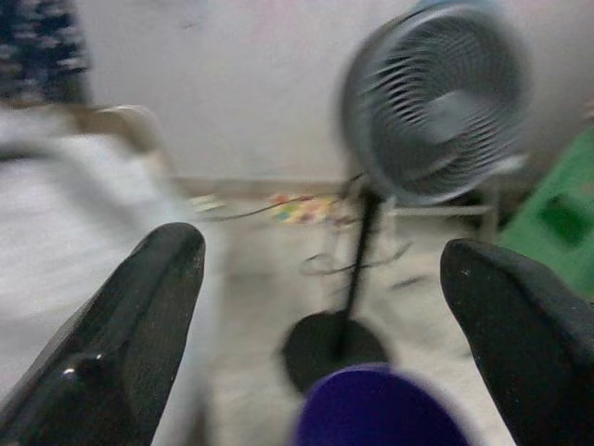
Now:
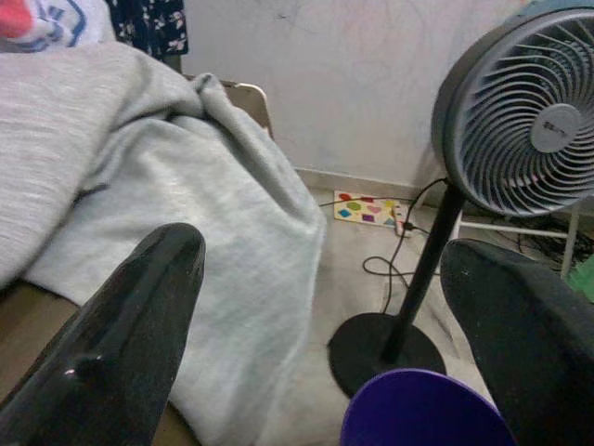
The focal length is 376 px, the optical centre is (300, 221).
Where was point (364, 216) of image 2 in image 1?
[303, 215]
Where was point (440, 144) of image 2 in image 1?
[348, 142]
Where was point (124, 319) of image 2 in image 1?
on the gripper
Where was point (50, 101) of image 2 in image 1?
out of view
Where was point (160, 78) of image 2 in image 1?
out of view
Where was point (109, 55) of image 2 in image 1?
out of view
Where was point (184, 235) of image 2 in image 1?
on the gripper
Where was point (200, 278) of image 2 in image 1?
on the gripper
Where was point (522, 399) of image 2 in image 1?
on the gripper
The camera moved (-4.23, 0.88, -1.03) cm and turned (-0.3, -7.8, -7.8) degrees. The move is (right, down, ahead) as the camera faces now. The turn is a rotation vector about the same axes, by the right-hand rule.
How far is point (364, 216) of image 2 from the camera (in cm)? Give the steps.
In image 1: (303, 215)
Lens distortion: small
Corrected for the turn = (303, 215) rotated by (0.3, 7.8, 7.8) degrees = (355, 217)
Shift in x = 355 - 364 = -9 px, too small to triangulate
Estimated depth ≈ 146.7 cm
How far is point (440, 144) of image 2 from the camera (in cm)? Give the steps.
In image 1: (348, 142)
Lens distortion: small
Corrected for the turn = (348, 142) rotated by (0.3, 7.8, 7.8) degrees = (412, 149)
Shift in x = 412 - 440 = -28 px
Pixels from centre = 412 - 300 = 112 px
Depth = (focal length × move right - pixels from centre × move ahead) / shift = (376 × (-4.23) - 112 × (-1.03)) / (-28) = (-1590.48 - (-115.36)) / (-28) = -1475.12 / (-28) = 52.7 cm
